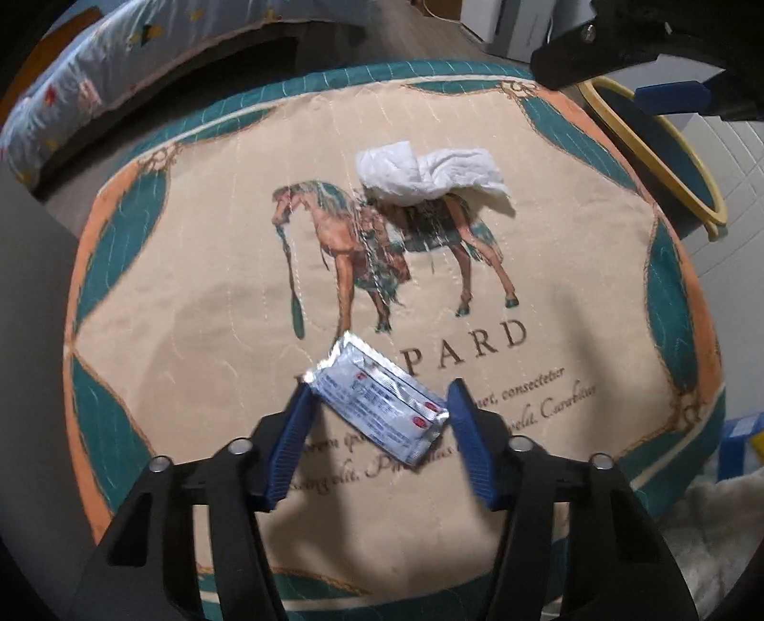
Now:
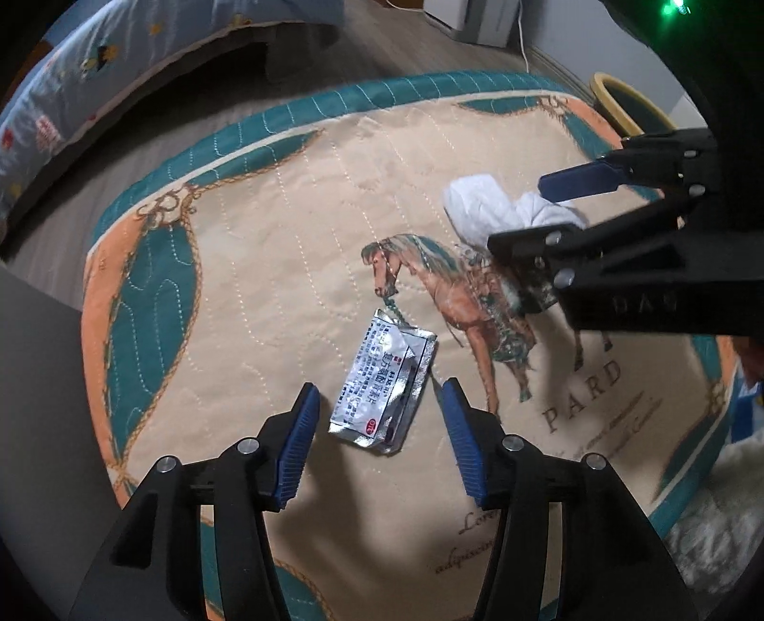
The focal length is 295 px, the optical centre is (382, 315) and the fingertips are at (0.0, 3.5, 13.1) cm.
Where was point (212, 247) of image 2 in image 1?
[179, 188]
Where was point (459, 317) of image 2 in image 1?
[333, 245]
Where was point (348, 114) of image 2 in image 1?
[305, 93]
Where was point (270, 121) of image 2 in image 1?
[245, 98]
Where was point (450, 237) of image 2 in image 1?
[352, 186]
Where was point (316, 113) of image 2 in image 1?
[280, 93]
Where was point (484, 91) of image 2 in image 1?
[439, 74]
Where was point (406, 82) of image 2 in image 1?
[364, 68]
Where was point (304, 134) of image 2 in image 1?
[265, 109]
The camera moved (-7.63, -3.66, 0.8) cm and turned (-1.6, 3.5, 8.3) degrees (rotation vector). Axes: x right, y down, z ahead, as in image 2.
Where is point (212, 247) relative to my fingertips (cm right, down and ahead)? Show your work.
Match in image 1: (179, 188)
Lens distortion: too large to triangulate
Depth: about 14.3 cm
Right of the camera: about -9.6 cm
Down from the camera: about -3.8 cm
From the fingertips = (right, down, depth) - fingertips = (-9.6, -3.8, 14.3) - (0.0, 3.5, 13.1) = (-9.6, -7.3, 1.2) cm
Between the fingers? no
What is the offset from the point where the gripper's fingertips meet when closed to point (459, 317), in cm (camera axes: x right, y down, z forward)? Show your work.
Match in image 1: (333, 245)
Lens distortion: small
Corrected for the turn = (333, 245) rotated by (1.6, -3.5, -8.3) degrees = (303, 245)
Disparity in x = 303 - 459 = -156 px
Pixels from centre = 303 - 382 = -79 px
Depth = (focal length * move right - pixels from centre * move ahead) / disparity = (295 * (-7.63) - (-79) * 0.8) / (-156) = (-2250.85 - (-63.2)) / (-156) = -2187.65 / (-156) = 14.0 cm
Right of the camera = (x - centre x) * depth / focal length = (459 - 382) * 14.0 / 295 = 3.7 cm
Down from the camera = (y - centre y) * depth / focal length = (317 - 315) * 14.0 / 295 = 0.1 cm
From the fingertips = (right, down, depth) - fingertips = (3.7, 0.1, 14.0) - (0.0, 3.5, 13.1) = (3.7, -3.4, 0.9) cm
Between the fingers? no
